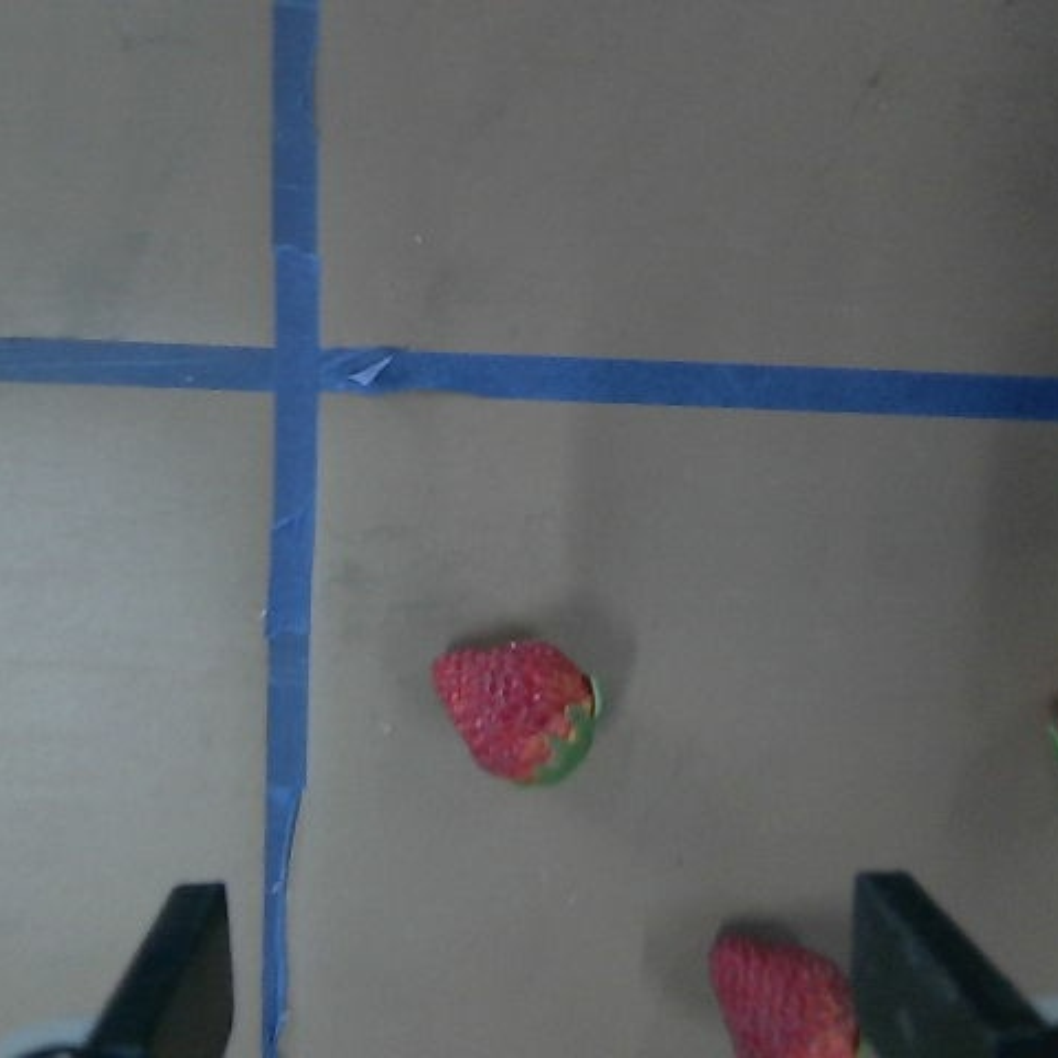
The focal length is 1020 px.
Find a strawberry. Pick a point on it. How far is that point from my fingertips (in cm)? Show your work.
Where the fingertips would meet: pixel (534, 901), depth ~ 16.0 cm
Strawberry: pixel (525, 710), depth ~ 21.9 cm
Forward = object depth - fingertip depth = 21.9 - 16.0 = 5.9 cm
Right of the fingertips ~ 0.2 cm
Down from the fingertips ~ -2.0 cm
Distance = sqrt(forward**2 + right**2 + down**2) = sqrt(5.9**2 + 0.2**2 + (-2.0)**2) = 6.2 cm
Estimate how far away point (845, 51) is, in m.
0.217
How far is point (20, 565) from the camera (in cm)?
24.0
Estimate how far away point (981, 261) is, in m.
0.225
